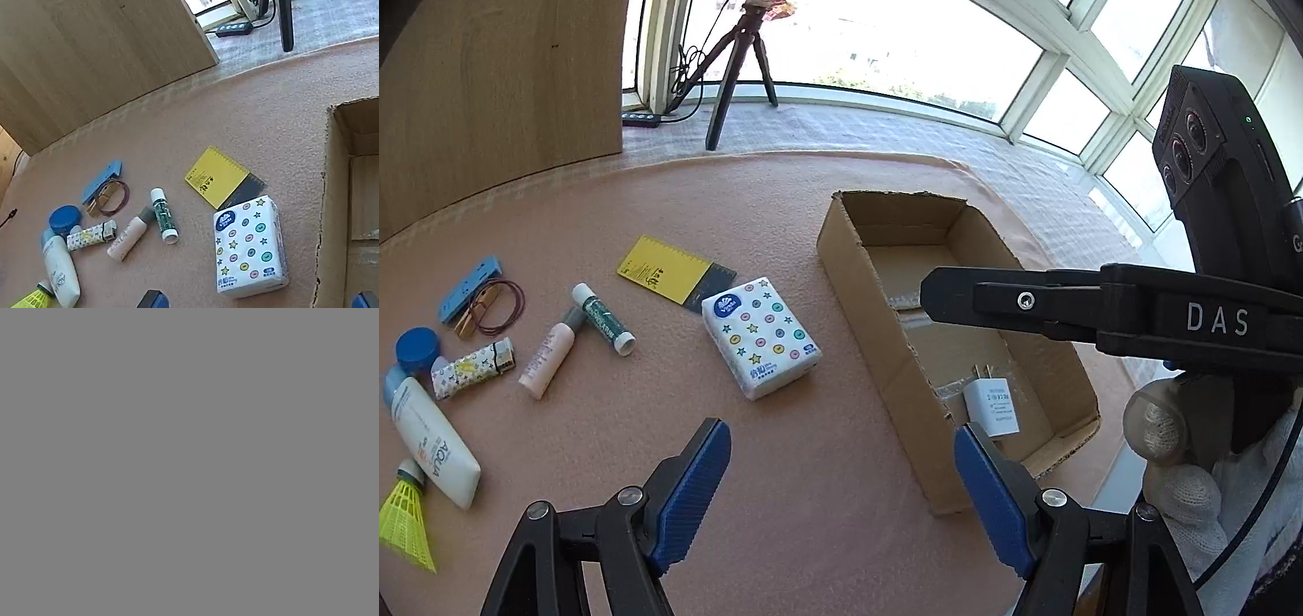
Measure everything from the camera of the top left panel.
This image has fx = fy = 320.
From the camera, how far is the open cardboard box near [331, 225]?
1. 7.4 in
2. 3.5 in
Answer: 1
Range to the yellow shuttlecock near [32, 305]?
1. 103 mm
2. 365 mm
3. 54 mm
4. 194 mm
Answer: 2
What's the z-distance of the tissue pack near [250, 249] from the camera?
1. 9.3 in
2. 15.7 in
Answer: 1
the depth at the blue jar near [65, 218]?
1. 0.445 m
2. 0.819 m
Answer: 1
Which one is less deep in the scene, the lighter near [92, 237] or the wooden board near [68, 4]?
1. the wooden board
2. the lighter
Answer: 2
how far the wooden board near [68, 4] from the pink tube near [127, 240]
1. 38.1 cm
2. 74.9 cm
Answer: 1
